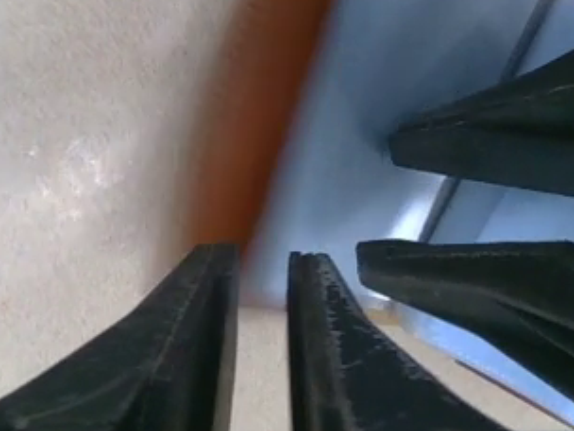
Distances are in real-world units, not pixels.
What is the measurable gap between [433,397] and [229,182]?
0.121 meters

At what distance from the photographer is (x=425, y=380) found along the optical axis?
0.089 m

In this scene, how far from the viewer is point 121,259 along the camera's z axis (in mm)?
200

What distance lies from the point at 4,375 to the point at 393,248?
102 millimetres

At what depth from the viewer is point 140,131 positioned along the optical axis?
0.185m

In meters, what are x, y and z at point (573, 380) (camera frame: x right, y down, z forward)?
(0.057, 0.032, 0.164)

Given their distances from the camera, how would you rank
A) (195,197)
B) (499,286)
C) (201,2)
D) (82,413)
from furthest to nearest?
(195,197), (201,2), (499,286), (82,413)

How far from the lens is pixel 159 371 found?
0.090 m

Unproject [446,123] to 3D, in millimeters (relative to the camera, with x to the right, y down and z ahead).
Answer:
(34, -20, 173)

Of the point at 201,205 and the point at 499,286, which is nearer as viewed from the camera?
the point at 499,286

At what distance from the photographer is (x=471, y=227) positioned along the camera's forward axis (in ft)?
0.707

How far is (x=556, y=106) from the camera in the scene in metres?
0.153

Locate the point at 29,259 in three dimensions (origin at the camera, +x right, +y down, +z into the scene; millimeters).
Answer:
(-60, 10, 193)

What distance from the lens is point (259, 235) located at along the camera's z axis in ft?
0.679

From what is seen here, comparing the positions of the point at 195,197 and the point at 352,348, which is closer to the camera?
the point at 352,348

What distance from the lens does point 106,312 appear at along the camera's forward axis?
0.206 meters

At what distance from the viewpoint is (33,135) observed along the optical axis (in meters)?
0.178

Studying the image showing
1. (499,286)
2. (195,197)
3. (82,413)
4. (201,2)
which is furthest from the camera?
(195,197)

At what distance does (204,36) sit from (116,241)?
54 mm

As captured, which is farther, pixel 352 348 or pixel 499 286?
pixel 499 286

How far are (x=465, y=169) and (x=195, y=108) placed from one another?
6.4cm

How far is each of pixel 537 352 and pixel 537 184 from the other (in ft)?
0.125

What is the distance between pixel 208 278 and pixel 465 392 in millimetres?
153
